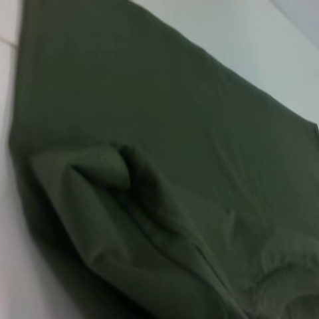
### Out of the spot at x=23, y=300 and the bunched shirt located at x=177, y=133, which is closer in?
spot at x=23, y=300

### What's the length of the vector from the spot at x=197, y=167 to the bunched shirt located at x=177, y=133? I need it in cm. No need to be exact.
4

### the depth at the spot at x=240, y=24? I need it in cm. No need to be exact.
69

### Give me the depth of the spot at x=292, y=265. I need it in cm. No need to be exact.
40

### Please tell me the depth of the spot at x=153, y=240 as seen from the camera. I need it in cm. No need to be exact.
27

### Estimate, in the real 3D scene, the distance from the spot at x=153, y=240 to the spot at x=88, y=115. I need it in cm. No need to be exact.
10

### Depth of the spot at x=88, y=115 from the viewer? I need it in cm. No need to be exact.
30

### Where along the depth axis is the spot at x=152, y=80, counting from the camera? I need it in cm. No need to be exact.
39

